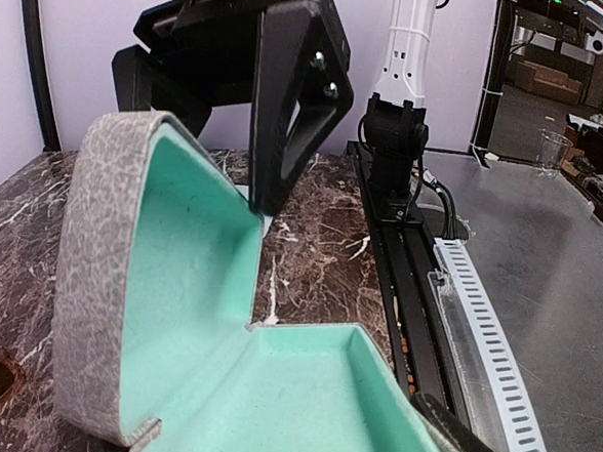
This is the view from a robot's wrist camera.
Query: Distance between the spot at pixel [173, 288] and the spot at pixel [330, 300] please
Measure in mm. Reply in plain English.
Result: Around 260 millimetres, point to point.
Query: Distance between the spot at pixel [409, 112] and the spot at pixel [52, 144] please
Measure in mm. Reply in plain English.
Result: Around 811 millimetres, point to point.
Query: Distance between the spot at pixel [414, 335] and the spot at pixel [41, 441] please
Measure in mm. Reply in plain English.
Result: Around 345 millimetres, point to point.
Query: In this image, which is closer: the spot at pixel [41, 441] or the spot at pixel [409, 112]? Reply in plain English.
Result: The spot at pixel [41, 441], I think.
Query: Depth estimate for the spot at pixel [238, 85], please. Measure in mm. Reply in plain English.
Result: Maybe 173 millimetres.
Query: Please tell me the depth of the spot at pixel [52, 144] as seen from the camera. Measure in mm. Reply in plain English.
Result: Depth: 709 millimetres.
